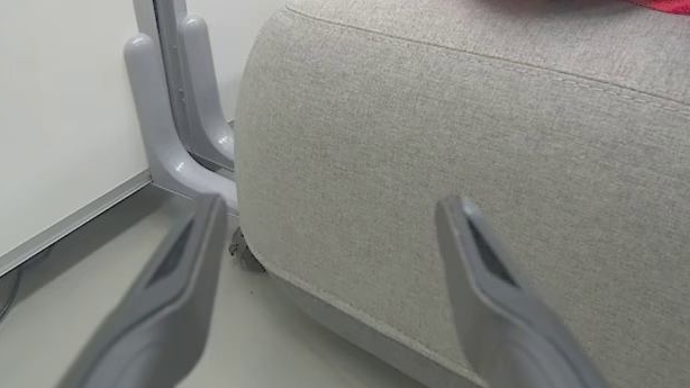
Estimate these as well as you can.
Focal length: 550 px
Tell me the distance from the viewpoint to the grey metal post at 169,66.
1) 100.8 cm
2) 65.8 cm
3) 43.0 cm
2
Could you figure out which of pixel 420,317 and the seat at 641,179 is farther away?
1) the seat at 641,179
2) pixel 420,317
2
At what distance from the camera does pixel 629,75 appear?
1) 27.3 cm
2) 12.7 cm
1
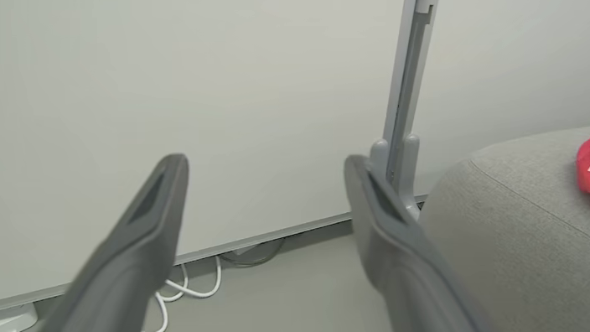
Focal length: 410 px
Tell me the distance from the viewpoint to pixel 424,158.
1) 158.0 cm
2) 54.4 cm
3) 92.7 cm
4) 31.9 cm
3
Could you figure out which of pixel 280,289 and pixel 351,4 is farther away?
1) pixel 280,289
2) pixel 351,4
1
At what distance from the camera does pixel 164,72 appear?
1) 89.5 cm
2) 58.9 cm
2
